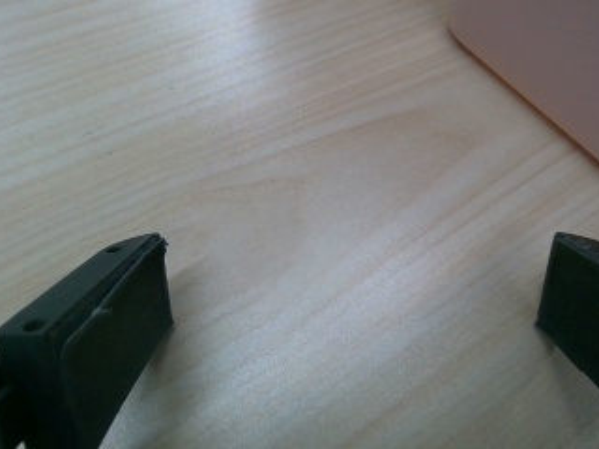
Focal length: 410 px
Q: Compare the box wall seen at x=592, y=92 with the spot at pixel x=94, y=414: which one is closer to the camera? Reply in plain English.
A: Measured from the camera, the closer of the box wall seen at x=592, y=92 and the spot at pixel x=94, y=414 is the spot at pixel x=94, y=414.
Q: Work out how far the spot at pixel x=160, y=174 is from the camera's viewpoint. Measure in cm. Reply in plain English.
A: The distance from the camera to the spot at pixel x=160, y=174 is 11.9 cm.
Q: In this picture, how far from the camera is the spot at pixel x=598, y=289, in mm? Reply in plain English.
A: From where the picture was taken, the spot at pixel x=598, y=289 is about 71 mm away.
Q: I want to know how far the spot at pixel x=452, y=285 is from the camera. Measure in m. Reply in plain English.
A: The distance from the camera to the spot at pixel x=452, y=285 is 0.102 m.
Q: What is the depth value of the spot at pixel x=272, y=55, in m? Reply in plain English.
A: The camera is separated from the spot at pixel x=272, y=55 by 0.141 m.
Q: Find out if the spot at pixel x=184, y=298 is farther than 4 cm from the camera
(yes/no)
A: yes
